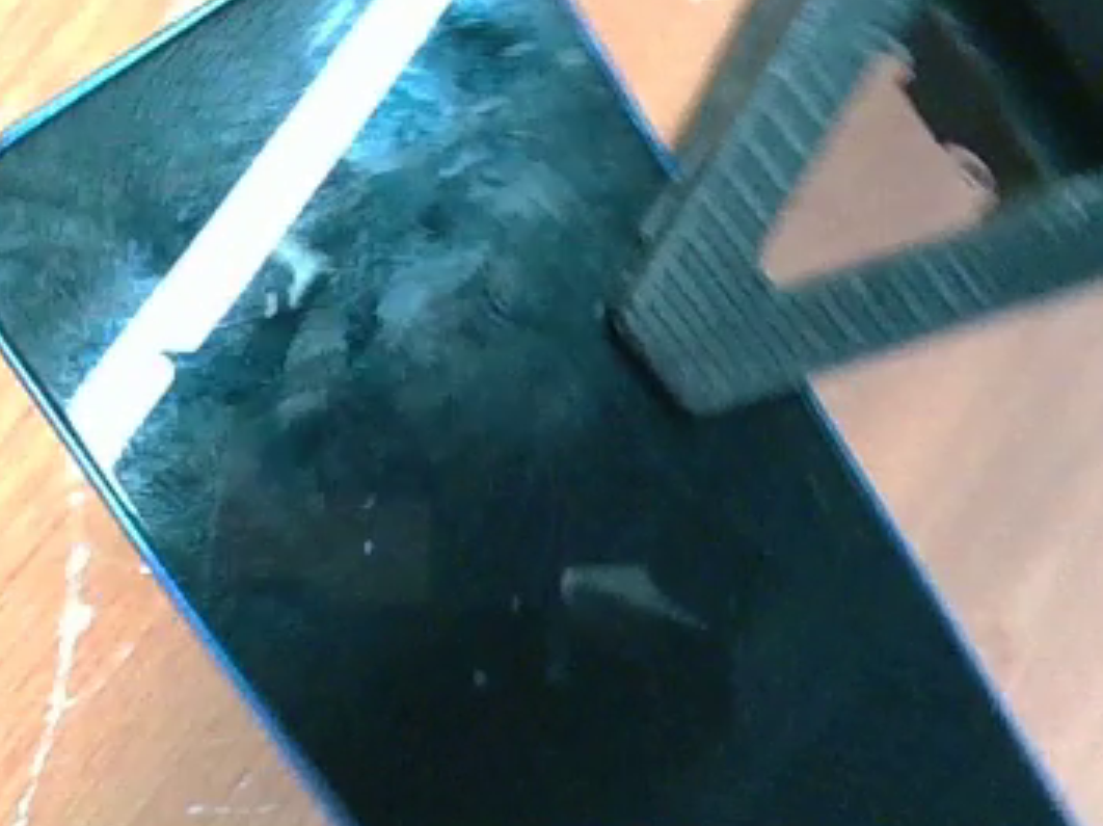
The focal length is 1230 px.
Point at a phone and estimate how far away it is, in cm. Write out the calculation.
Position in the image: (609, 662)
Edge pixels: (275, 733), (801, 392)
Apparent size = √((801 − 275)² + (733 − 392)²) = 627 px
True size ≈ 6.8 cm
Distance = focal length × true size ÷ apparent size = 1230 × 6.8 ÷ 627 = 13.3 cm
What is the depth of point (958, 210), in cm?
35.3
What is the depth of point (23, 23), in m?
0.224
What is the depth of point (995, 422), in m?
0.383
